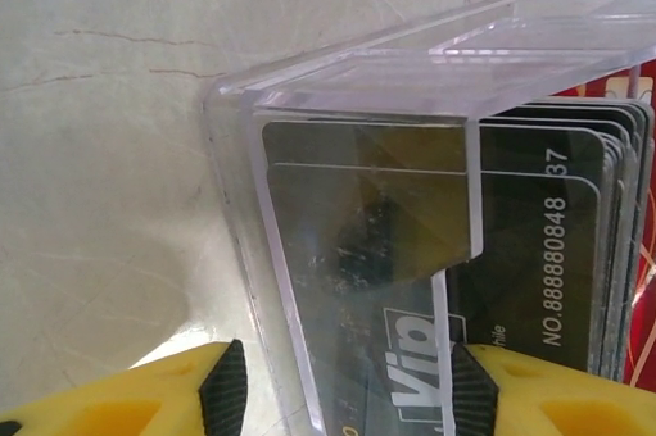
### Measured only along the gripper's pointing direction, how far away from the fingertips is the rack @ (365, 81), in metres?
Approx. 0.019 m.

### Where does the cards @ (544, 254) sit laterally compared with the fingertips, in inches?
My estimate is 1.1 in right.

